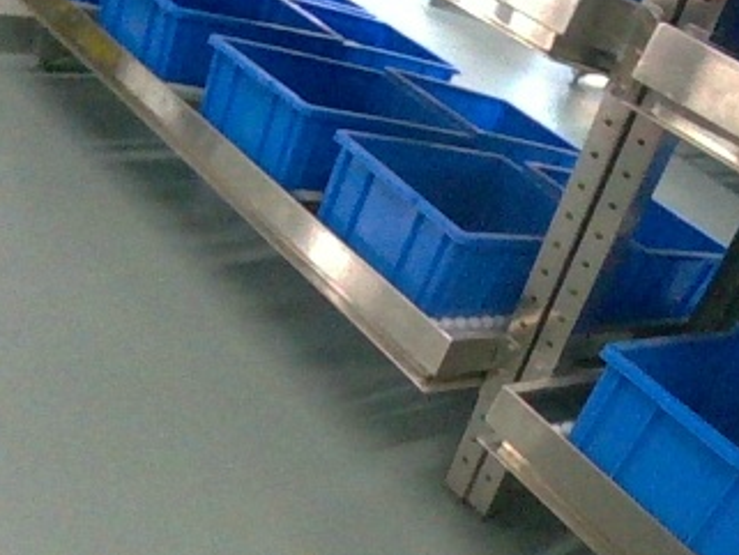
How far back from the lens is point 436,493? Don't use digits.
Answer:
one hundred sixty-six centimetres
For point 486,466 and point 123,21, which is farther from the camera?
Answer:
point 123,21
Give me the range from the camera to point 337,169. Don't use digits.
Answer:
one hundred sixty-six centimetres
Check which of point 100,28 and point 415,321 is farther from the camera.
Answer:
point 100,28
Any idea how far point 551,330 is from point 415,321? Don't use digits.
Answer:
twenty-three centimetres
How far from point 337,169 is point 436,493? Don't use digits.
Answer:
sixty-one centimetres
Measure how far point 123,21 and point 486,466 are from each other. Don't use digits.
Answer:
one hundred thirty-four centimetres
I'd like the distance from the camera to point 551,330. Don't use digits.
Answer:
one hundred forty-two centimetres
